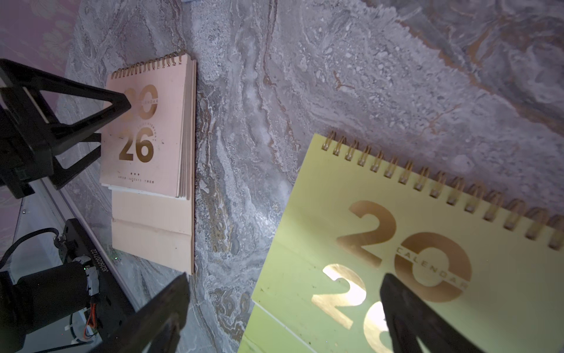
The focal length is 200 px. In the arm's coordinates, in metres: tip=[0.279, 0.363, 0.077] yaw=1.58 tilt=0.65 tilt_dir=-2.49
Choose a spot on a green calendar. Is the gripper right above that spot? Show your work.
Green calendar: at (320, 220)
Where the gripper would land: (312, 252)
Offset right in the picture ≈ 0.006 m
Offset up in the picture ≈ 0.022 m
Picture right, in the arm's axes = (cos(yaw), sin(yaw)) = (cos(1.58), sin(1.58)) = (-0.009, 1.000)
Picture up, in the arm's axes = (-sin(yaw), cos(yaw)) = (-1.000, -0.009)
Move = offset right × picture right + offset up × picture up = 0.006 × (-0.009, 1.000) + 0.022 × (-1.000, -0.009) = (-0.022, 0.006) m
Goal = tip + move = (0.279, 0.363) + (-0.022, 0.006) = (0.257, 0.369) m
Distance to move = √((-0.022)² + 0.006²) = 0.023 m
Lined up (within 0.02 m)? 0.023 ≥ 0.02, so no
